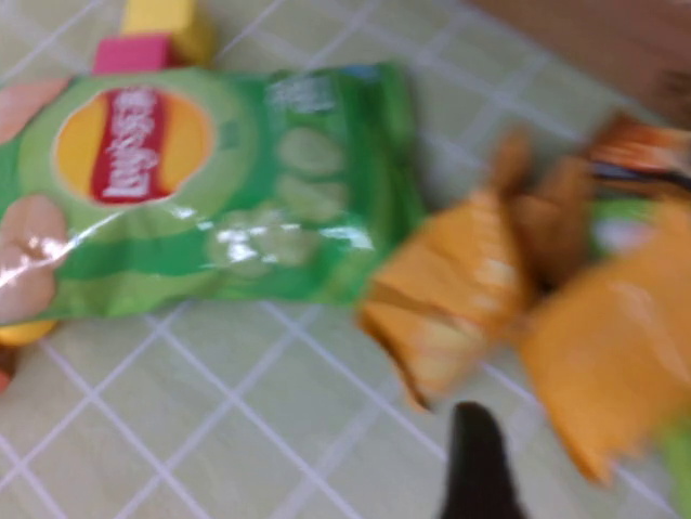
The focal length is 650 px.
What's the depth of the spot at x=563, y=370 in this frame?
A. 43.9 cm
B. 22.5 cm
B.
does the spot at x=687, y=491 sit closer to the lens than the spot at x=316, y=116 does
A. No
B. Yes
B.
Checking: how far is the spot at x=363, y=81 from my camera right now?
A. 32.0 cm
B. 56.9 cm
C. 101.3 cm
D. 180.4 cm
A.
Camera distance of the spot at x=33, y=185?
A. 11.8 cm
B. 25.6 cm
B.
